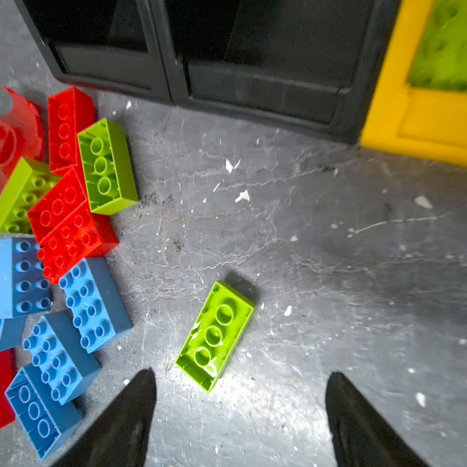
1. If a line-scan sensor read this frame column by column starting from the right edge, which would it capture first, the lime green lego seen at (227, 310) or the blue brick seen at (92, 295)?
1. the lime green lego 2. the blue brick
1
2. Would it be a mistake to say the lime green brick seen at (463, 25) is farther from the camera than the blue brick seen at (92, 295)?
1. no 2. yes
2
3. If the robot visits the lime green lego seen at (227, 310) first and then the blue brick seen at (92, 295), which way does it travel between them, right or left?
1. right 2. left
2
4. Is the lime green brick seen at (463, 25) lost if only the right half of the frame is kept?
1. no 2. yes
1
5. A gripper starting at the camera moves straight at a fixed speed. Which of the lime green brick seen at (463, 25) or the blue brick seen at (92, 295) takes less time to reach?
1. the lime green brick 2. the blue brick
1
